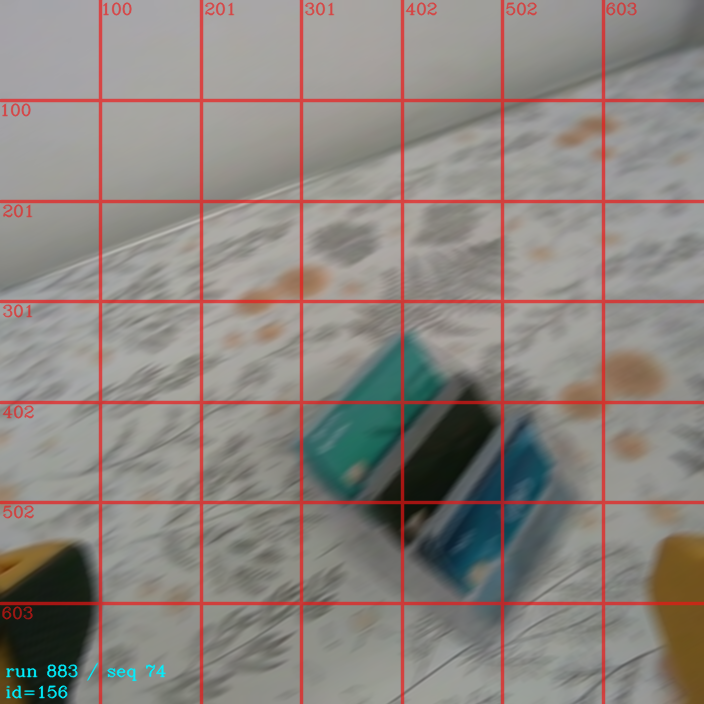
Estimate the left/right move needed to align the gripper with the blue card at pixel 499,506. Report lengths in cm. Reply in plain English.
Relative to the jaws, the side-to-side position of the blue card at pixel 499,506 is 6.6 cm right.
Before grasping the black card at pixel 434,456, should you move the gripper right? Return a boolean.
True
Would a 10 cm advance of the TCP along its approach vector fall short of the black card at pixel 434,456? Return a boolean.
True
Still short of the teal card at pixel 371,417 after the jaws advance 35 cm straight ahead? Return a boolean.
False
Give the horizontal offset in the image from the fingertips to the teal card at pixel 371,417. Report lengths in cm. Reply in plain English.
Laterally, the teal card at pixel 371,417 lies away from the gripper tips by 0.3 cm right.
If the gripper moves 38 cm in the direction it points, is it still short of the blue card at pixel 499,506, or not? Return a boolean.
False
